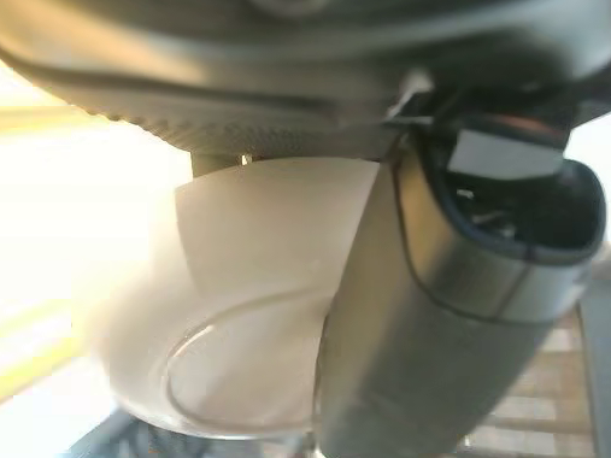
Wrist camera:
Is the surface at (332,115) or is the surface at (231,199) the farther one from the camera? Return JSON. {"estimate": "surface at (231,199)"}
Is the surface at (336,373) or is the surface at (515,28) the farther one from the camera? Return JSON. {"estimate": "surface at (336,373)"}
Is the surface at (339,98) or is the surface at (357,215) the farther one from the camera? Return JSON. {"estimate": "surface at (357,215)"}
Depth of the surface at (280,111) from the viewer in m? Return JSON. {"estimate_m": 0.054}
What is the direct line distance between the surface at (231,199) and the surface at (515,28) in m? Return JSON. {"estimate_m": 0.061}
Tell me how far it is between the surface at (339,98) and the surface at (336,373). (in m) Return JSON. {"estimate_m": 0.050}
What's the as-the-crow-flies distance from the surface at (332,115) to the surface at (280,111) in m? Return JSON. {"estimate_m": 0.008}
